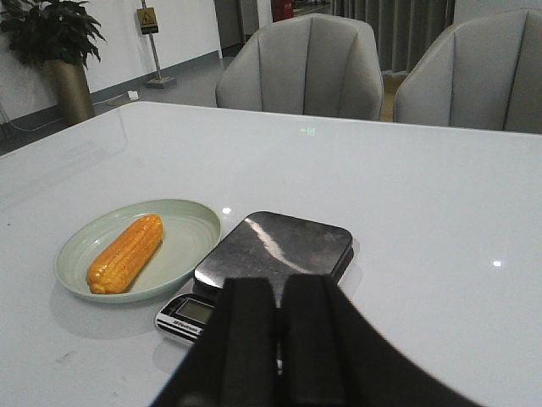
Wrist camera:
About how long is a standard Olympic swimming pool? 50 metres.
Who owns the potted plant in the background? Can't tell from the photo.
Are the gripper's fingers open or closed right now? The gripper looks closed or very nearly closed.
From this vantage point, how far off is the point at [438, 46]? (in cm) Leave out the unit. 103.2
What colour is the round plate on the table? The plate is a pale green.
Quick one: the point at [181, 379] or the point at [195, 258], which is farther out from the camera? point at [195, 258]
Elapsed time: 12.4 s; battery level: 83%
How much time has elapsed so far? The elapsed time is 12.4 seconds.
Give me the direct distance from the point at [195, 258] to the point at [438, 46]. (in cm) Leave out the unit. 85.3
